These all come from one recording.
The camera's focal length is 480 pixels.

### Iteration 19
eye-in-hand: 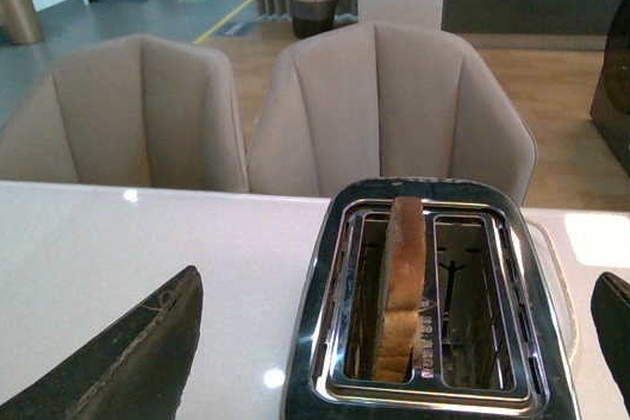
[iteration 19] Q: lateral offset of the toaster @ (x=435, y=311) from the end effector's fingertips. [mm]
right: 39 mm

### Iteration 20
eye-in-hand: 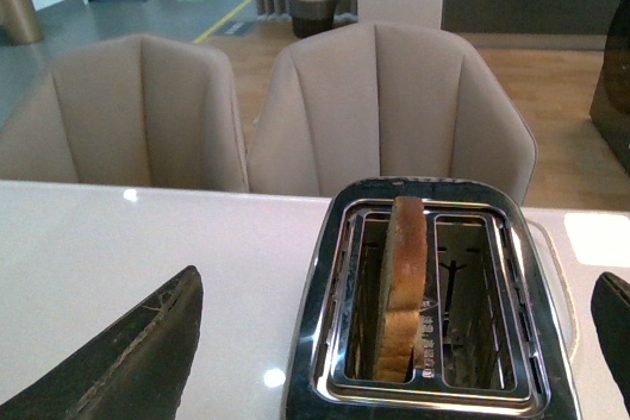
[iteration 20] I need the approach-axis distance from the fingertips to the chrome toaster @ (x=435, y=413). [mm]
66 mm
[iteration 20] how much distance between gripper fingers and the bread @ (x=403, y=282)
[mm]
166 mm
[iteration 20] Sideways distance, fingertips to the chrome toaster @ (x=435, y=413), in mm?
right: 30 mm
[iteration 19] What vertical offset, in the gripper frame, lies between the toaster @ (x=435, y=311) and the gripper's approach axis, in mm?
down: 141 mm
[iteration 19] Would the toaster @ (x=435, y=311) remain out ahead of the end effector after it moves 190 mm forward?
nope
